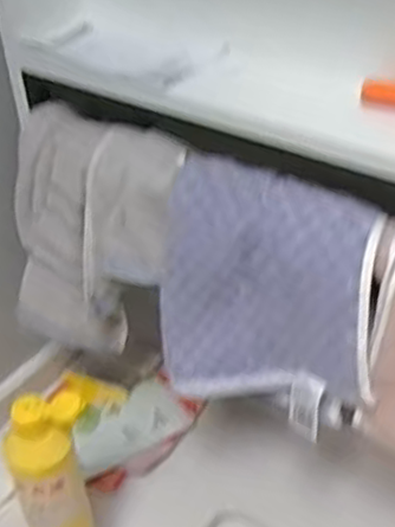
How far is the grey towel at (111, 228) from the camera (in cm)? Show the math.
Edges: (98, 121), (98, 355)
Physical span ≈ 21.0 cm
Apparent span = 355 − 121 = 234 px
Focal length ≈ 780 px
Distance = focal length × physical span ÷ apparent span = 780 × 21.0 ÷ 234 = 70.0 cm
